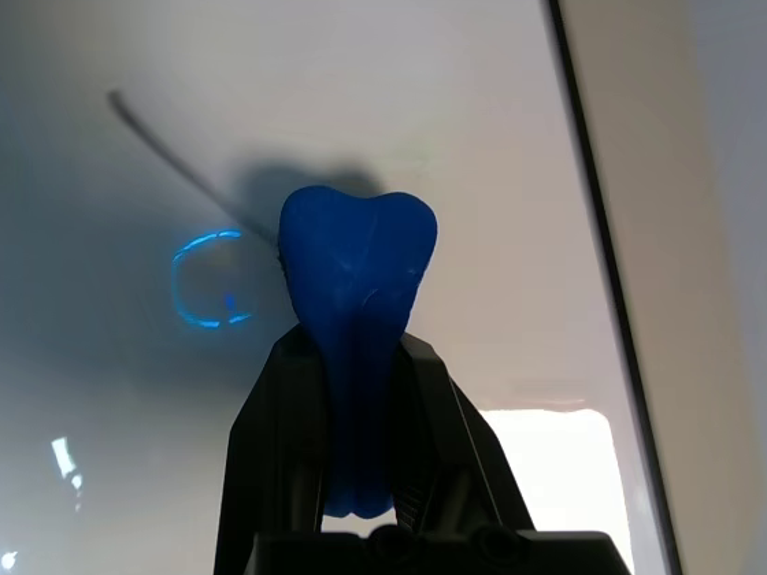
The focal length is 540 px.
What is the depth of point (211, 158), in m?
0.147
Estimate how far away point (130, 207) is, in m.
0.145
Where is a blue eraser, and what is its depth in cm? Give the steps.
Pixel: (359, 278)
Opposite edges: (335, 516), (360, 198)
Apparent size = √((360 - 335)² + (516 - 198)²) = 319 px
Physical size ≈ 7.2 cm
Distance = focal length × physical size / apparent size = 540 × 7.2 / 319 = 12.2 cm
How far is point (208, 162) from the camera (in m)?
0.147
